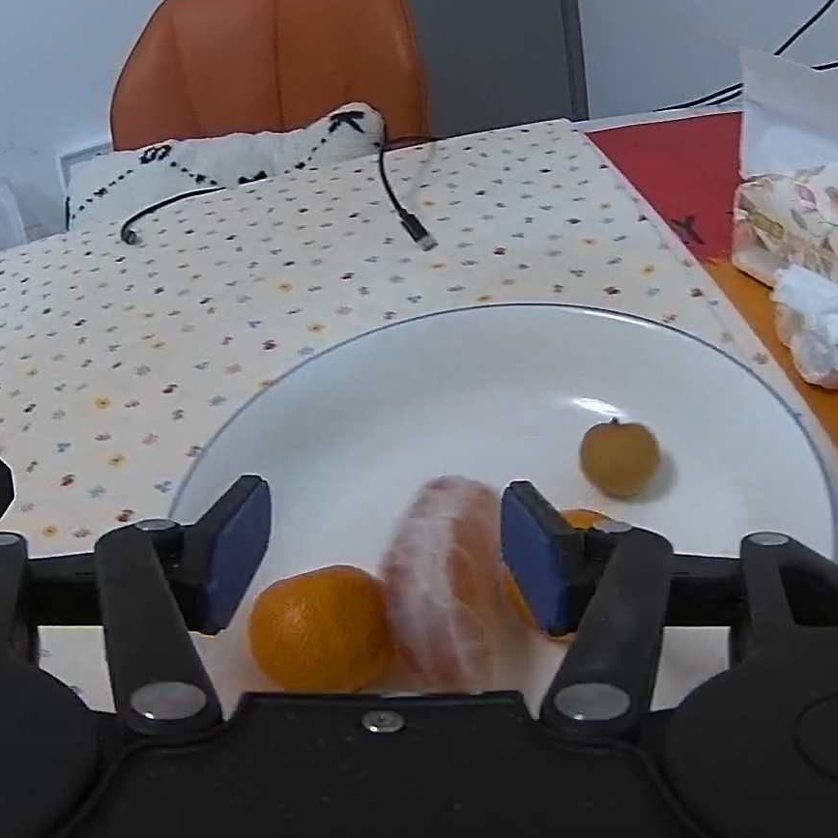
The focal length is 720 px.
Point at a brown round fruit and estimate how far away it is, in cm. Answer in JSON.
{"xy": [621, 457], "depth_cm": 22.7}
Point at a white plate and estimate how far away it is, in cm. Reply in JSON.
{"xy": [493, 396], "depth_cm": 28.1}
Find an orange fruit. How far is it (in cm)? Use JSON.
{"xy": [315, 627], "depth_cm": 17.9}
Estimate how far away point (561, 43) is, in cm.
174.0
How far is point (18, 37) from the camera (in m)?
1.551
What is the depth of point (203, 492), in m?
0.235
